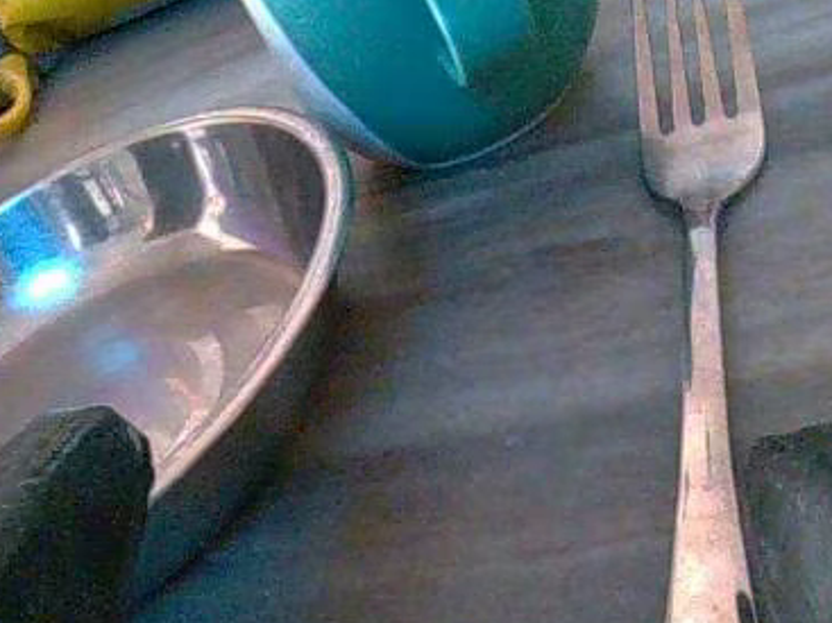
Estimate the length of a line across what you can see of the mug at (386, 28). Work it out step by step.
True size ≈ 6.9 cm
Endpoints: (259, 28), (590, 28)
Size in pixels = 590 - 259 = 331 px
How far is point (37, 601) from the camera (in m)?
0.070
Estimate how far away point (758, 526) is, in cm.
10.1
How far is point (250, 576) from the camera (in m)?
0.143
